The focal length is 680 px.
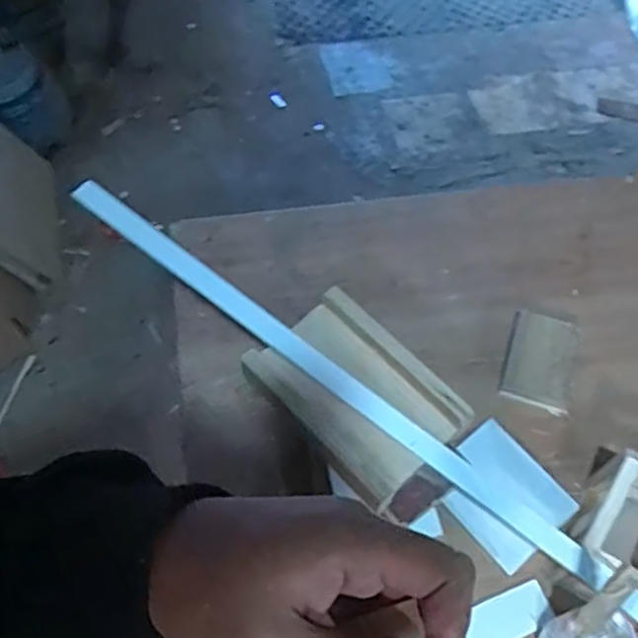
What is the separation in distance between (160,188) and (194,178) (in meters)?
0.099

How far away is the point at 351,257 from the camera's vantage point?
0.903 m

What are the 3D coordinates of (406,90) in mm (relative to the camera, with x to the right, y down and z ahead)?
(276, -722, 2152)

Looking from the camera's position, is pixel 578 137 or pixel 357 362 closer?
pixel 357 362

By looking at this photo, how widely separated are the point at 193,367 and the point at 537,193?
1.764 ft

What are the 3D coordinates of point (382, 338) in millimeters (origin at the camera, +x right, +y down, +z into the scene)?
(67, 20, 713)

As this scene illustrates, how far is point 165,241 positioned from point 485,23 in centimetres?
205.6

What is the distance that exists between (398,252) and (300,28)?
170.8 cm

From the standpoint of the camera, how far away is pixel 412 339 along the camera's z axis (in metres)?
0.855

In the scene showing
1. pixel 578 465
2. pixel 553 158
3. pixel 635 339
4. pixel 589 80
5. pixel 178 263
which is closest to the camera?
pixel 178 263

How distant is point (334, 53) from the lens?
7.254ft

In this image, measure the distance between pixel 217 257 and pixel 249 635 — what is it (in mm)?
712

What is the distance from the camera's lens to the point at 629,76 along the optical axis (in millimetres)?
2238

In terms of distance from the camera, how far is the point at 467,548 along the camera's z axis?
2.279 feet

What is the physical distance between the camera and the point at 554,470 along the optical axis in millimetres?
766

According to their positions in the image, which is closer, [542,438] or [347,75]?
[542,438]

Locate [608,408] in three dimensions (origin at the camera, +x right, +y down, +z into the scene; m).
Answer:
(0.337, 0.104, 0.793)

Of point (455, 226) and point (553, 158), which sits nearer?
point (455, 226)

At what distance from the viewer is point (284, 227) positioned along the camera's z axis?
95.2cm

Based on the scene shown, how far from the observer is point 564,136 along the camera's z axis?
6.829 ft

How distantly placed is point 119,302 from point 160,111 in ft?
2.270

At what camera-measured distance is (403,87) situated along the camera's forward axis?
2.155 m

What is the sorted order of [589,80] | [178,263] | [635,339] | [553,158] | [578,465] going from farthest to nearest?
[589,80] → [553,158] → [635,339] → [578,465] → [178,263]
